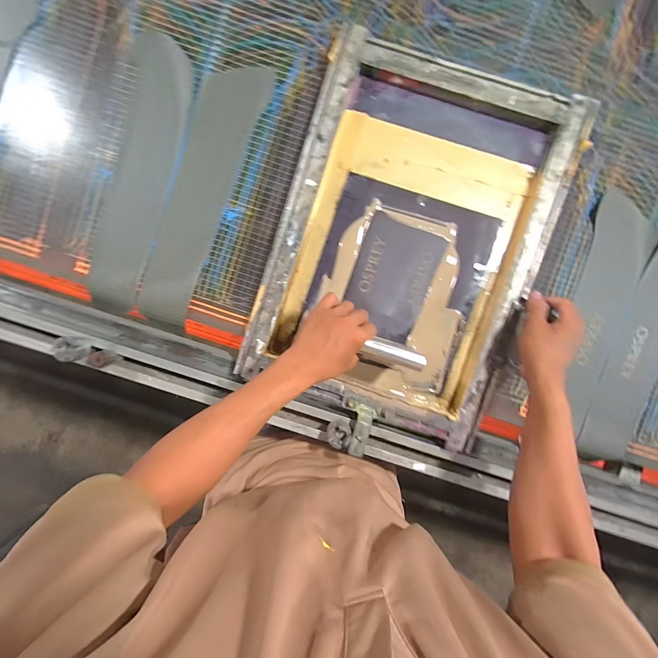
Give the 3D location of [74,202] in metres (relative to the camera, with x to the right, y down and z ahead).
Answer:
(-0.420, -0.209, 0.525)

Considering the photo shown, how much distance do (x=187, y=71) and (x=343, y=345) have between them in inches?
19.84

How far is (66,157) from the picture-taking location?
518 millimetres

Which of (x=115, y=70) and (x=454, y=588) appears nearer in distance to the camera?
(x=454, y=588)

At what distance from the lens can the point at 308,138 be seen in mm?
495

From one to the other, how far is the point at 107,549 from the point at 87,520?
1.14 inches

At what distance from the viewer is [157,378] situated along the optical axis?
1.691ft

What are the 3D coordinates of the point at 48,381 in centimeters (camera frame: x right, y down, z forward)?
(-114.6, 21.6, 130.3)

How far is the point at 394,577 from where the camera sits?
0.252m

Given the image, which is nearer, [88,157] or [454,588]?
[454,588]

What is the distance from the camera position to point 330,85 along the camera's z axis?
0.491m

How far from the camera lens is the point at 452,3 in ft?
1.682

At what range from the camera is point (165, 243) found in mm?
533

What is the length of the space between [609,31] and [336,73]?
0.438 m

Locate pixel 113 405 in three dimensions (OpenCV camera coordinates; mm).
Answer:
(-931, 330, 1375)

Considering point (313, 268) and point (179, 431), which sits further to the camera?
point (313, 268)

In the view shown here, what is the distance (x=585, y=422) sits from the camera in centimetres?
55.0

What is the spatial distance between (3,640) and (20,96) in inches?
28.40

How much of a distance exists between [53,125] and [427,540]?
801 millimetres

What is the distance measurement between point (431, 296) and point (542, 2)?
50.1 cm

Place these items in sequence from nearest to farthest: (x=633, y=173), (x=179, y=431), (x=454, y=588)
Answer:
1. (x=454, y=588)
2. (x=179, y=431)
3. (x=633, y=173)

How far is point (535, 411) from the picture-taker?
0.424 m

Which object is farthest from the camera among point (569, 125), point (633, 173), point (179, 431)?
point (633, 173)
